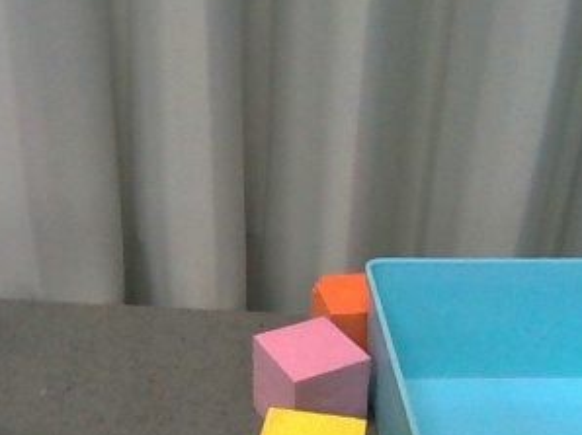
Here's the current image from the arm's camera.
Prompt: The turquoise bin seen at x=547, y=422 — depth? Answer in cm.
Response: 55.6 centimeters

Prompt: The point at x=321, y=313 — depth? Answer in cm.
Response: 60.5 centimeters

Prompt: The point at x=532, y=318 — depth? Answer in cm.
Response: 58.9 centimeters

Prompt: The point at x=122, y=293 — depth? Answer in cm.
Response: 72.3 centimeters

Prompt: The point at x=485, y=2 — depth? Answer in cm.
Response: 63.9 centimeters

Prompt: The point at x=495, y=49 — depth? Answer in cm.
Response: 63.5 centimeters

